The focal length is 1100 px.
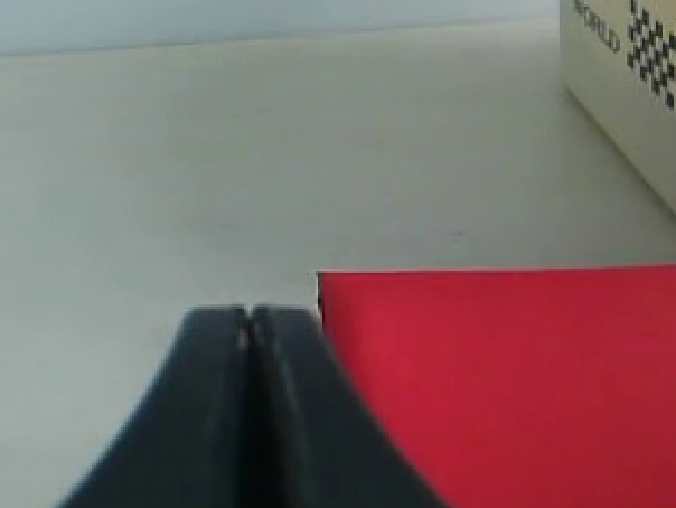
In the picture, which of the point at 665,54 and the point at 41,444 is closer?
the point at 41,444

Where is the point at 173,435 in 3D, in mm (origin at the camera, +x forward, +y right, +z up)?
(90, -13, -14)

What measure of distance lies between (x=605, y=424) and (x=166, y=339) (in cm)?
17.7

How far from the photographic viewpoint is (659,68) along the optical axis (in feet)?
1.517

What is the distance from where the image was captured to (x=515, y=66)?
62.1cm

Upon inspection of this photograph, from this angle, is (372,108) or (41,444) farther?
(372,108)

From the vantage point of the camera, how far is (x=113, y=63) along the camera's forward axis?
0.648 m

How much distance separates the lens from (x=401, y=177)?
1.737ft

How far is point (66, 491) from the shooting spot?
0.377 m

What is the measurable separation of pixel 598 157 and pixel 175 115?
22.1 cm

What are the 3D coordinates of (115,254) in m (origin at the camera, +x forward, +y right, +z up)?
(0.486, -0.098, 0.000)

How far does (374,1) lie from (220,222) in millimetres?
224

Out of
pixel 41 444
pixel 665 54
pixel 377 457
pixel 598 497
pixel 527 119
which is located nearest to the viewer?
pixel 377 457

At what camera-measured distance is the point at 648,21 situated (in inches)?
18.15

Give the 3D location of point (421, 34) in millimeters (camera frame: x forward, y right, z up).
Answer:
(663, 52, 132)

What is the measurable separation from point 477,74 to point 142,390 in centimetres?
29.2

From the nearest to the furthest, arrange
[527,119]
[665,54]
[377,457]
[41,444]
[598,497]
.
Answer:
[377,457] → [598,497] → [41,444] → [665,54] → [527,119]

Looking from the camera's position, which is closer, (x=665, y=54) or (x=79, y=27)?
(x=665, y=54)

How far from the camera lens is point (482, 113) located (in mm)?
579

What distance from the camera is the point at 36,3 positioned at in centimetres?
64.6

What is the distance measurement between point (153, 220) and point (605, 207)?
0.667 feet

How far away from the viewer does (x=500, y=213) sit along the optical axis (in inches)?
19.74

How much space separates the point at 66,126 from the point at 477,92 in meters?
0.225
